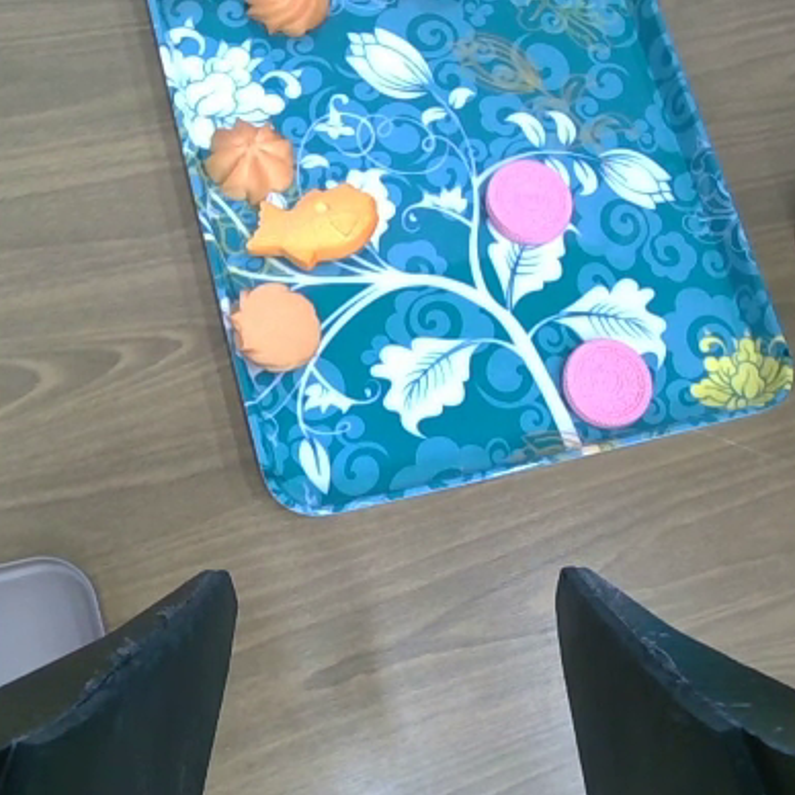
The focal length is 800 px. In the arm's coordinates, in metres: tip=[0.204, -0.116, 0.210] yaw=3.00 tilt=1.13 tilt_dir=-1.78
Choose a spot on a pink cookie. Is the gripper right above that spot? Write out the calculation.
Pink cookie: pixel (529, 199)
Where the gripper would land: (329, 648)
Error right in the image ≈ 0.095 m
Error up in the image ≈ 0.219 m
Image right, in the arm's axes = (cos(yaw), sin(yaw)) = (cos(3.00), sin(3.00)) = (-0.990, 0.141)
Image up, in the arm's axes = (-sin(yaw), cos(yaw)) = (-0.141, -0.990)
Move = error right × image right + error up × image up = 0.095 × (-0.990, 0.141) + 0.219 × (-0.141, -0.990) = (-0.125, -0.203) m
Target = tip + move = (0.204, -0.116) + (-0.125, -0.203) = (0.079, -0.319) m
Distance to move = √((-0.125)² + (-0.203)²) = 0.238 m
Lined up (within 0.02 m)? 0.238 ≥ 0.02, so no
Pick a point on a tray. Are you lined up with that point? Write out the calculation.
Tray: pixel (406, 99)
Where the gripper would land: (329, 648)
Error right in the image ≈ 0.034 m
Error up in the image ≈ 0.273 m
Image right, in the arm's axes = (cos(yaw), sin(yaw)) = (cos(3.00), sin(3.00)) = (-0.990, 0.141)
Image up, in the arm's axes = (-sin(yaw), cos(yaw)) = (-0.141, -0.990)
Move = error right × image right + error up × image up = 0.034 × (-0.990, 0.141) + 0.273 × (-0.141, -0.990) = (-0.072, -0.265) m
Target = tip + move = (0.204, -0.116) + (-0.072, -0.265) = (0.132, -0.381) m
Distance to move = √((-0.072)² + (-0.265)²) = 0.275 m
Lined up (within 0.02 m)? 0.275 ≥ 0.02, so no
